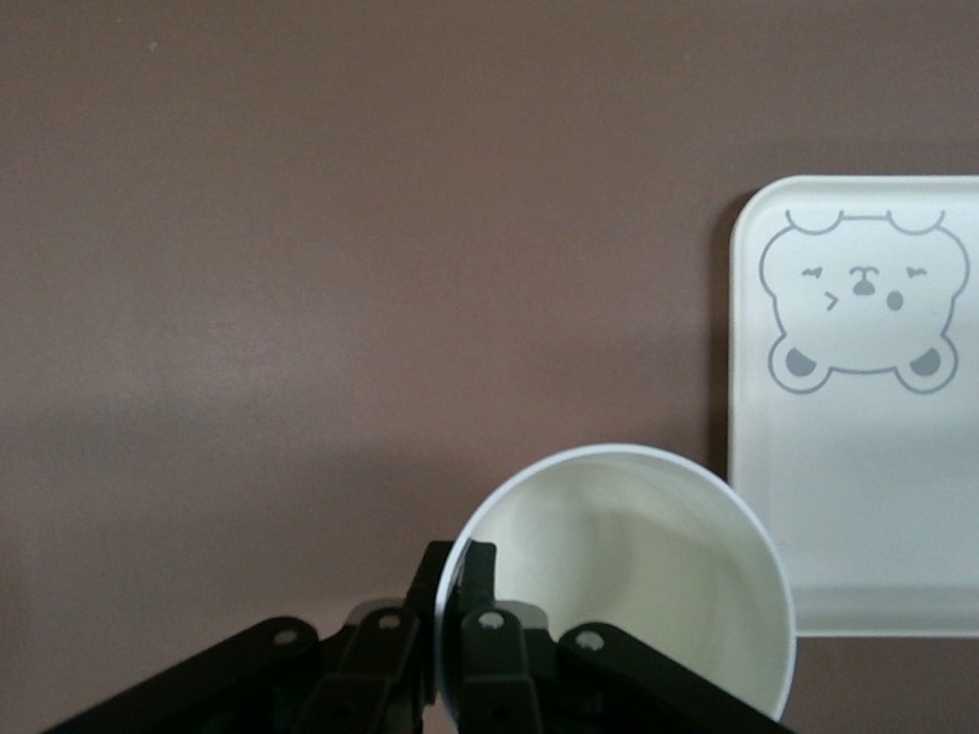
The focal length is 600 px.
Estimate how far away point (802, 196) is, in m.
0.288
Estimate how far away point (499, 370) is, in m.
0.296
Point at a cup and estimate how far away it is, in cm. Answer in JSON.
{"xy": [623, 535], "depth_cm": 20.0}
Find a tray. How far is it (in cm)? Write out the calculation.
Pixel: (854, 283)
Edge pixels: (854, 178), (854, 633)
Size in the image = 633 − 178 = 455 px
Real size ≈ 22.2 cm
Distance from the camera = focal length × real size ÷ size in the image = 600 × 22.2 ÷ 455 = 29.3 cm
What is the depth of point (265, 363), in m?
0.297
